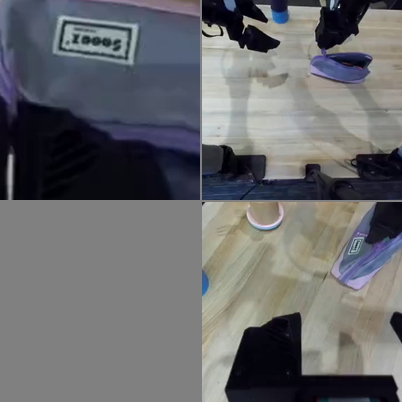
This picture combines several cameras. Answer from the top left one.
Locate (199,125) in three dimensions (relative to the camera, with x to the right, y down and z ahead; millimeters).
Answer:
(43, 11, 238)

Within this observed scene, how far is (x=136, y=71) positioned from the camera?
24.4cm

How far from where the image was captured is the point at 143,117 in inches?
9.30

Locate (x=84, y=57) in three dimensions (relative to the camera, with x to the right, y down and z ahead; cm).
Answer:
(-0.8, -2.0, 24.5)

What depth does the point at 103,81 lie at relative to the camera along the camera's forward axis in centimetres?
24.1

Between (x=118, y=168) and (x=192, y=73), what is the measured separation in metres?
0.116

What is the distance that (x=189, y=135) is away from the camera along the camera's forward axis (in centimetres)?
23.6

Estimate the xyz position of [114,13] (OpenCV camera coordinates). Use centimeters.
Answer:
(0.7, -4.2, 25.1)

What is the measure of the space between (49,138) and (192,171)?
140 millimetres

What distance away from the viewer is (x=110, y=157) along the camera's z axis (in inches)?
5.66

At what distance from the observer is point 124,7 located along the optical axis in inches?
9.99

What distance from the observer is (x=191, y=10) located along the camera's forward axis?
0.269m

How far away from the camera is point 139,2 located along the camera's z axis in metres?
0.262

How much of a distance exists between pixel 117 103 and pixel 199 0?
0.310 feet

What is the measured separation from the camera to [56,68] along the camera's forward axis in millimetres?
241
